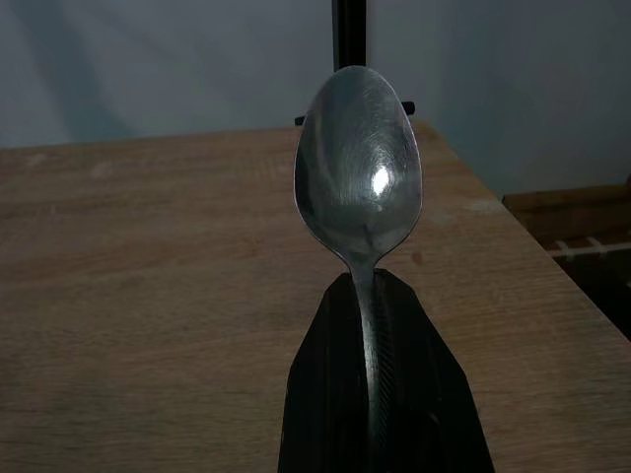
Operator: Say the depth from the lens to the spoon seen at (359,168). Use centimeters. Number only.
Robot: 12.2
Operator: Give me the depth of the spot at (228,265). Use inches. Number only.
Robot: 10.2
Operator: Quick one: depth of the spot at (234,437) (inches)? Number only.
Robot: 6.5
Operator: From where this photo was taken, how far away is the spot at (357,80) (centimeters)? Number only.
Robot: 13.3
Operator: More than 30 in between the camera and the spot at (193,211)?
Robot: no
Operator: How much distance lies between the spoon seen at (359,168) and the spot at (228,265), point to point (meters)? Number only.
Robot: 0.158
